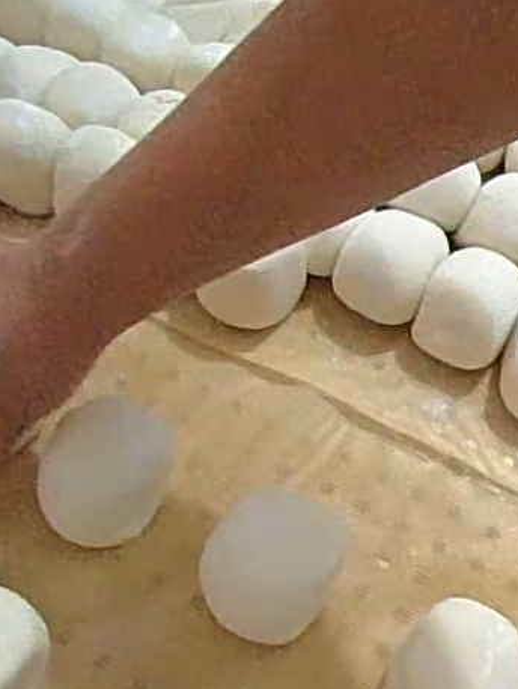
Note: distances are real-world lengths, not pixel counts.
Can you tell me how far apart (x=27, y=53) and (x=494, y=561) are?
410 millimetres

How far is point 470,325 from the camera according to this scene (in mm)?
461

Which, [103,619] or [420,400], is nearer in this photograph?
[103,619]

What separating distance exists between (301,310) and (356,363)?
1.81 inches

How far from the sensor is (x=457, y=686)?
32.3cm

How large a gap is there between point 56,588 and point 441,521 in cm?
18.3

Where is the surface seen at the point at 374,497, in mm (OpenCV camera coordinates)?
(57, 76, 433)

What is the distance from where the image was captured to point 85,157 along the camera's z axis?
19.52 inches

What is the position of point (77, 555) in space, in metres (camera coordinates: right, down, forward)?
(-0.082, 0.097, 0.404)

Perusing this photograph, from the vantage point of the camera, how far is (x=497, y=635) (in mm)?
335

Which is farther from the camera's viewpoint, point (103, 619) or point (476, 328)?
point (476, 328)

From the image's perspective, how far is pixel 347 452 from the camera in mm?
448

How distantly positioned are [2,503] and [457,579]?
0.706 ft

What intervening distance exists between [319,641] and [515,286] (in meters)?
0.225

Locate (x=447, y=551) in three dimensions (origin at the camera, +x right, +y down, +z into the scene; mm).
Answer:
(91, 99, 415)

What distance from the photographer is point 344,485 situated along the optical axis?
438 millimetres

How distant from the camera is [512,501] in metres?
0.433

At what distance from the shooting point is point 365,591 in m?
0.399

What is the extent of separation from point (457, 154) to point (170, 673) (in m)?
0.243

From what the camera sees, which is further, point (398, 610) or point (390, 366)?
point (390, 366)

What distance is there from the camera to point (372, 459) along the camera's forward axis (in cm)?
44.6
